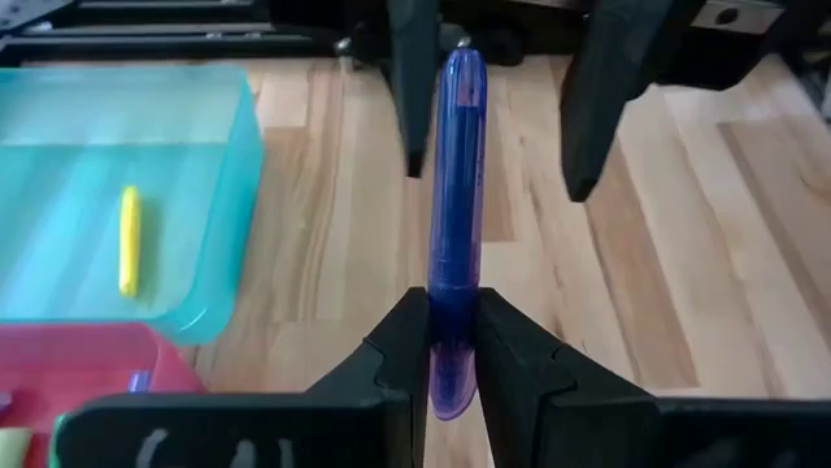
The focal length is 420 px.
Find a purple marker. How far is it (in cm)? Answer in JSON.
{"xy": [462, 95], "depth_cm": 8.6}
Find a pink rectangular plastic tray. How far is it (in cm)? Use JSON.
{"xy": [70, 364], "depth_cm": 24.2}
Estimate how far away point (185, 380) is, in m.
0.221
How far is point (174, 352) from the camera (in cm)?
21.0
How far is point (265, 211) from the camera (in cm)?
31.4
